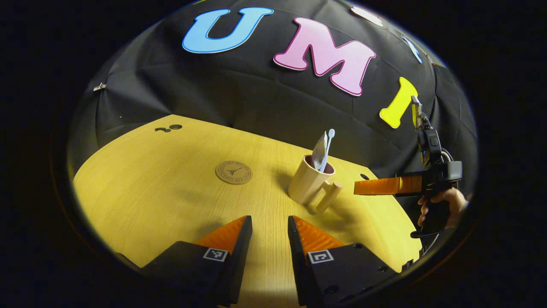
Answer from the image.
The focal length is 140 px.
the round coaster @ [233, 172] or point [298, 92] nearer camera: The round coaster @ [233, 172].
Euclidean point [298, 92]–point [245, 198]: 0.413 metres.
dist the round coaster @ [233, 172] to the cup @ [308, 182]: 0.177 metres.
